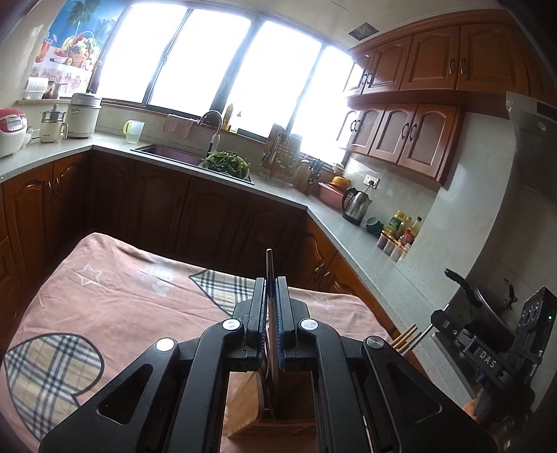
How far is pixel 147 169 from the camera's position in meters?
1.058

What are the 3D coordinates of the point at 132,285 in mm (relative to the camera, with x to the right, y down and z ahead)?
(-266, 112, 353)

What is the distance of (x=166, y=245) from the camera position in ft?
4.237

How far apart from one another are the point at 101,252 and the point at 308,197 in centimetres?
146.5

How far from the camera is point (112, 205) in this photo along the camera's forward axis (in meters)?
1.097

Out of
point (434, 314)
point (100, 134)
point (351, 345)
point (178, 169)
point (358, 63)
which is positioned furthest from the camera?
point (358, 63)

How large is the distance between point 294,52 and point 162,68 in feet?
4.014

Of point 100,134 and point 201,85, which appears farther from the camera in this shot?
point 201,85

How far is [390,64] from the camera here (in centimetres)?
93.4

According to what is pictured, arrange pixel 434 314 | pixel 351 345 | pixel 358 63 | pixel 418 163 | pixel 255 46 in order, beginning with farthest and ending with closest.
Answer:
pixel 255 46, pixel 358 63, pixel 418 163, pixel 434 314, pixel 351 345

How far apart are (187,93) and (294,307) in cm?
202.0

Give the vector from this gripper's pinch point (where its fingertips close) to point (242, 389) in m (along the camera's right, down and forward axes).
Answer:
(-0.029, 0.153, 0.069)

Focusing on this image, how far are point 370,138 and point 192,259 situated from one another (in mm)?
1459

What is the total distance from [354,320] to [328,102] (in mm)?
1943

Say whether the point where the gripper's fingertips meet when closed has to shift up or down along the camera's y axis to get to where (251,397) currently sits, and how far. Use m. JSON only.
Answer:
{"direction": "down", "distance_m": 0.132}

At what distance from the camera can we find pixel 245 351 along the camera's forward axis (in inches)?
2.79

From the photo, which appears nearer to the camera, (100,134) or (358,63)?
(100,134)

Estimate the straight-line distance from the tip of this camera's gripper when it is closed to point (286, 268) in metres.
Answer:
1.248

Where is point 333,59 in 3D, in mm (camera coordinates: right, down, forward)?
(644, -1653, 1551)

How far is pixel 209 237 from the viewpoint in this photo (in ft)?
4.313

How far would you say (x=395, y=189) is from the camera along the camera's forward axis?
4.321 feet

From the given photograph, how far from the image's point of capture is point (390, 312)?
0.543 m

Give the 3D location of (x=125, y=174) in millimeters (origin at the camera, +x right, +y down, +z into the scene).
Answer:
(-840, -318, 1042)

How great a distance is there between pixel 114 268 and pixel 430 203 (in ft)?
4.769

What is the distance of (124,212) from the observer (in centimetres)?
113.5

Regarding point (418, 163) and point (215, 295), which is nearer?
point (215, 295)

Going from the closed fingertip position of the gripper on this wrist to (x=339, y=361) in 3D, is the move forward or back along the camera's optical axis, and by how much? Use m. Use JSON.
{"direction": "back", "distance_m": 0.073}
